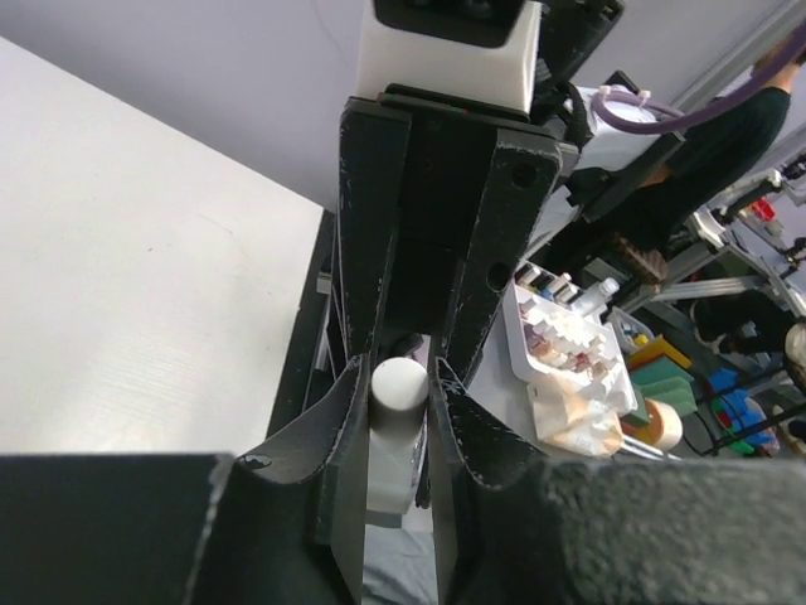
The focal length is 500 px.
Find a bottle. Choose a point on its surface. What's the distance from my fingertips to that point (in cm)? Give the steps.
Where the fingertips would meet: pixel (400, 367), depth ≈ 14.9 cm
Bottle: pixel (600, 293), depth ≈ 94.8 cm
Ahead = object depth - fingertip depth = 94.8 - 14.9 = 79.9 cm
Right of the fingertips ≈ 37.5 cm
Down from the fingertips ≈ -5.0 cm
Total distance = √(ahead² + right² + down²) = √(79.9² + 37.5² + (-5.0)²) = 88.4 cm
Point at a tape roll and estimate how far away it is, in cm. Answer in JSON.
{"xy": [661, 434], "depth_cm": 217.9}
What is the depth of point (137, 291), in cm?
51.5
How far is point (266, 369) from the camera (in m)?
0.552
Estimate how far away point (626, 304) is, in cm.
279.9
